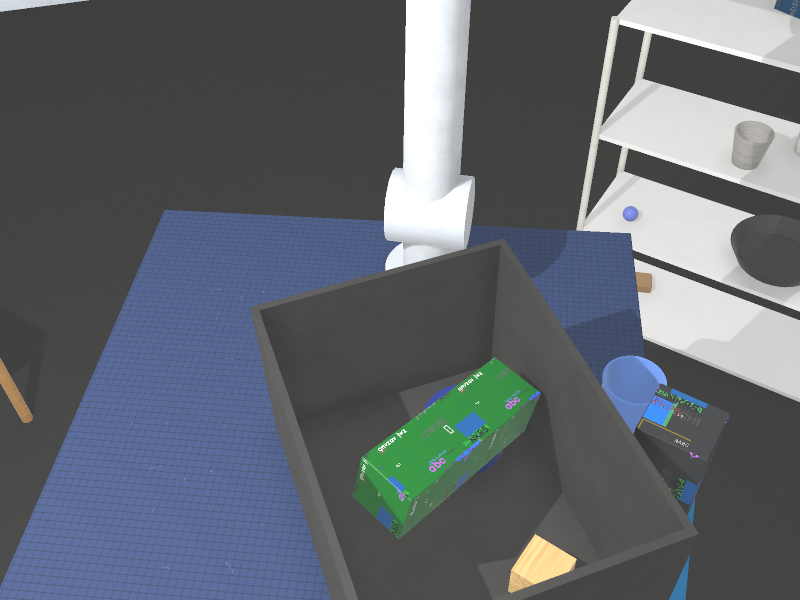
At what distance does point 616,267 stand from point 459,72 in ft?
1.368

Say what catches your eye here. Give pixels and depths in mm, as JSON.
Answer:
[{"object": "cube", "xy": [539, 564], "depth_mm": 910}]

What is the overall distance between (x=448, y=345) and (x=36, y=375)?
1664 mm

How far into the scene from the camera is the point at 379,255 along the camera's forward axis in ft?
4.308

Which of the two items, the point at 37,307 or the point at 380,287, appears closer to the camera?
the point at 380,287

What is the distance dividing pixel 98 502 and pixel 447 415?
43.5 cm

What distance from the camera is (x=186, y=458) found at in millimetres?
1074

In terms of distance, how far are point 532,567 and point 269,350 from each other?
0.354 meters

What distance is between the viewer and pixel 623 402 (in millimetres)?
997

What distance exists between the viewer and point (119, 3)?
12.467 ft

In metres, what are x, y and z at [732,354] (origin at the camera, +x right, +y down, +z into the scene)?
(0.897, 0.147, 2.357)

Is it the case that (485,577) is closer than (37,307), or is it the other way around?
(485,577)

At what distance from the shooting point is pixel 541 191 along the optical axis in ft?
9.392

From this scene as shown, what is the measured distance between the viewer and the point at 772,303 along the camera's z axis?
2.498 m

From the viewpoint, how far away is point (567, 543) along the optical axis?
3.215ft

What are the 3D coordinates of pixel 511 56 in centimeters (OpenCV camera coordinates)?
(43.8, -95.6, 343.1)

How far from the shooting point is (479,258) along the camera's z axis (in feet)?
3.298

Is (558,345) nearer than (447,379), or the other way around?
(558,345)
